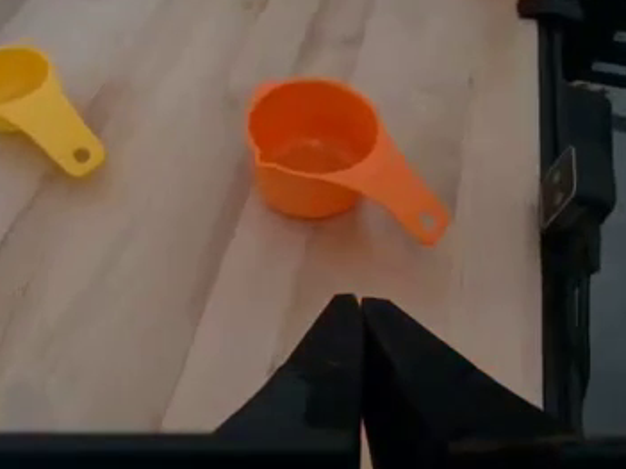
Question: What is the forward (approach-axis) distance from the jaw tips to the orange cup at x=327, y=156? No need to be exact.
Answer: around 30 cm

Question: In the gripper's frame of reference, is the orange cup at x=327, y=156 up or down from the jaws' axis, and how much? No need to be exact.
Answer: 4 cm down

